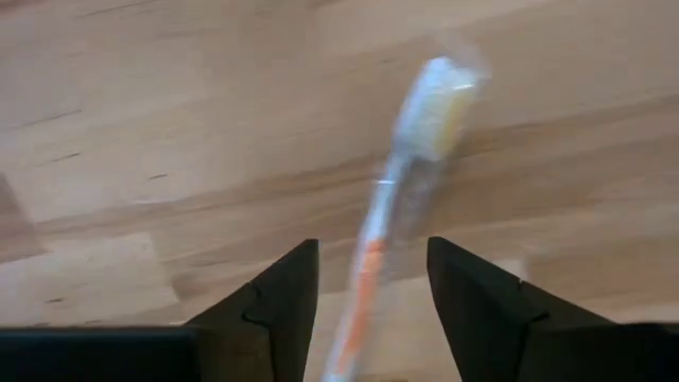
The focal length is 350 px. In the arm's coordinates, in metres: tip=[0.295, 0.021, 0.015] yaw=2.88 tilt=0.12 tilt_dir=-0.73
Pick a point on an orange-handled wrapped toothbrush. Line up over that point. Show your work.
Orange-handled wrapped toothbrush: at (379, 212)
Spot straight below the gripper: (381, 216)
Error right in the picture ~ -0.001 m
Error up in the picture ~ 0.002 m
Picture right, in the arm's axes = (cos(yaw), sin(yaw)) = (cos(2.88), sin(2.88)) = (-0.966, 0.259)
Picture up, in the arm's axes = (-sin(yaw), cos(yaw)) = (-0.259, -0.966)
Move = error right * picture right + error up * picture up = -0.001 * (-0.966, 0.259) + 0.002 * (-0.259, -0.966) = (0.000, -0.002) m
Goal = tip + move = (0.295, 0.021) + (0.000, -0.002) = (0.295, 0.019) m
Distance to move = sqrt(0.000**2 + (-0.002)**2) = 0.002 m
Lined up already (within 0.02 m)? 0.002 < 0.02, so yes
